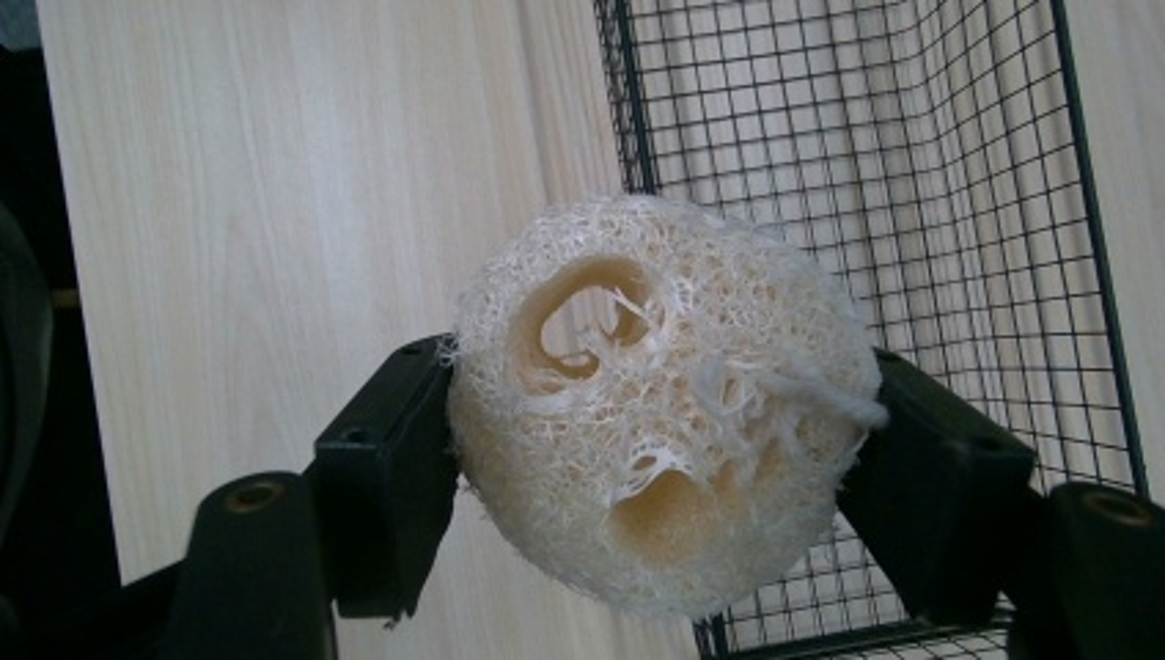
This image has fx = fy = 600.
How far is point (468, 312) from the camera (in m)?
0.078
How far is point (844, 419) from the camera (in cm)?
7.2
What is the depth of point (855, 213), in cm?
26.9
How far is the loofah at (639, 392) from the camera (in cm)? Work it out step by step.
Real span: about 5.2 cm
Endpoints: (459, 302), (832, 489)
Span in the image = sqrt((832 - 459)^2 + (489 - 302)^2) = 417 px
Depth = focal length * real span / span in the image = 600 * 5.2 / 417 = 7.5 cm
